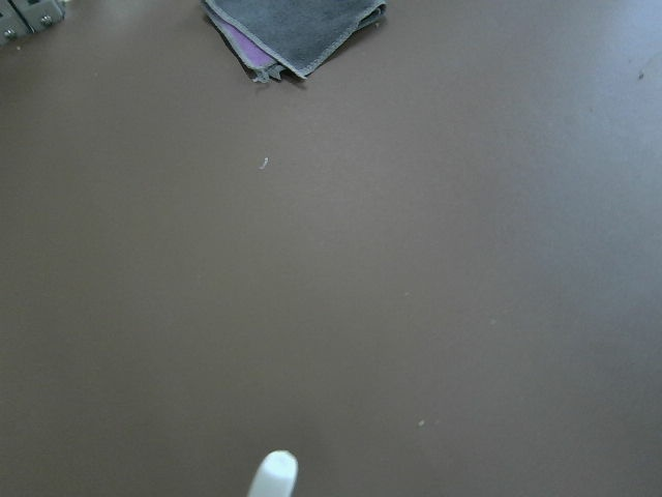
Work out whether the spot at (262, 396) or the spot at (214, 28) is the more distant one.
spot at (214, 28)
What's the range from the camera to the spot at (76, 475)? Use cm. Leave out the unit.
27.8
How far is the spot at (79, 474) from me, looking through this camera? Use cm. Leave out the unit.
27.8
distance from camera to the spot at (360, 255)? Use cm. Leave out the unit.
32.7
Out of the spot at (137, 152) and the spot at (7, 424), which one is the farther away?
spot at (137, 152)
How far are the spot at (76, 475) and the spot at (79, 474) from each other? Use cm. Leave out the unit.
0.2
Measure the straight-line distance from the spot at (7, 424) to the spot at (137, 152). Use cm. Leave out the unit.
20.5
